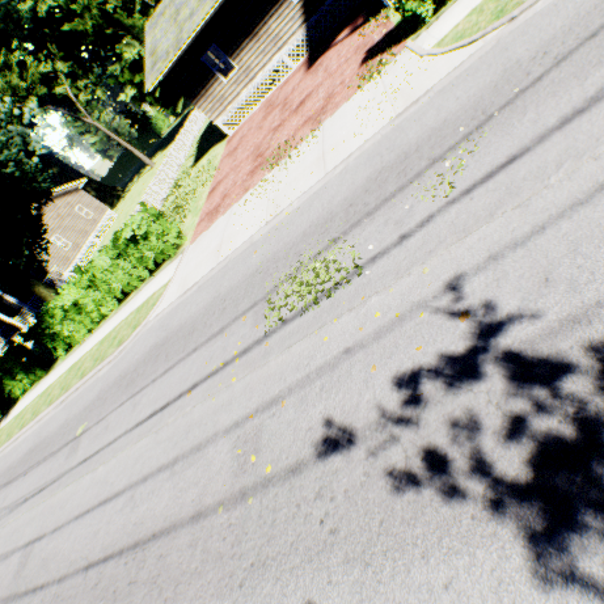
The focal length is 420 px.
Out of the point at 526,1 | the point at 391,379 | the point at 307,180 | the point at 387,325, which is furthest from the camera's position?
the point at 307,180

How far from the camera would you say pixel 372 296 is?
6.24 meters

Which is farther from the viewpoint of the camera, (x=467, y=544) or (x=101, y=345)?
(x=101, y=345)

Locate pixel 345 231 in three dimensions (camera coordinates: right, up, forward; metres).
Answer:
(0.82, 1.38, 7.83)

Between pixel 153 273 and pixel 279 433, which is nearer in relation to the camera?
pixel 279 433

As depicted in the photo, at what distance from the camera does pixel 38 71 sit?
3829cm

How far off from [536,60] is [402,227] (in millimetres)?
3410

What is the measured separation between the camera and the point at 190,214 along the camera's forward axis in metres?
18.7

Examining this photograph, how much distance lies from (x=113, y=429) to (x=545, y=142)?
36.5 feet

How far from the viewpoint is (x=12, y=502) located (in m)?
14.0

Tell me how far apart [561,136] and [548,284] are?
226cm

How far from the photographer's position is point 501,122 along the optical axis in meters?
6.14

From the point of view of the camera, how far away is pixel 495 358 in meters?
4.28

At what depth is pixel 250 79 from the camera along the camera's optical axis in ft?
66.6

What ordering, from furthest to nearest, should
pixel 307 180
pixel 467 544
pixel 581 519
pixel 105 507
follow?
pixel 307 180
pixel 105 507
pixel 467 544
pixel 581 519

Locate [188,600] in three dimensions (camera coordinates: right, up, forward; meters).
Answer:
(-1.45, -3.77, 5.78)

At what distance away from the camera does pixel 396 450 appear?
4607 millimetres

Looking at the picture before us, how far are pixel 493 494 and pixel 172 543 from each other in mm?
5032

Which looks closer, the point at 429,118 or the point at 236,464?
the point at 236,464

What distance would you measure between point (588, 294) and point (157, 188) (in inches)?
1046

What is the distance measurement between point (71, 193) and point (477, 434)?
4647 cm

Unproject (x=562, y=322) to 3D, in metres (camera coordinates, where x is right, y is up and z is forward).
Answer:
(2.47, -0.18, 3.95)

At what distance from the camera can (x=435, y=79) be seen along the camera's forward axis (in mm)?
8414
